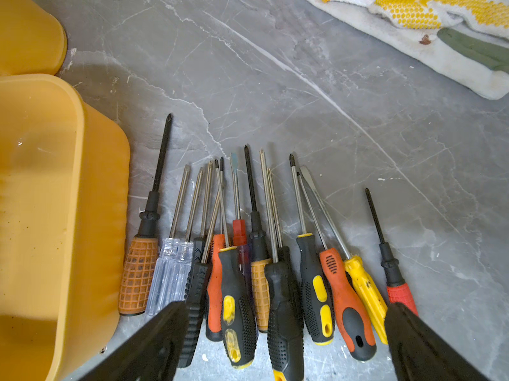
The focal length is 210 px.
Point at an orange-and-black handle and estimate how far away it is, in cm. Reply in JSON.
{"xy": [354, 326], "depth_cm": 17.0}
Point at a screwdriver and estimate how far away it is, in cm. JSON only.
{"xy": [399, 292], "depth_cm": 18.2}
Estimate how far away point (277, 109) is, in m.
0.227
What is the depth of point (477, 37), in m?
0.205
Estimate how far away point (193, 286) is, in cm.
18.6
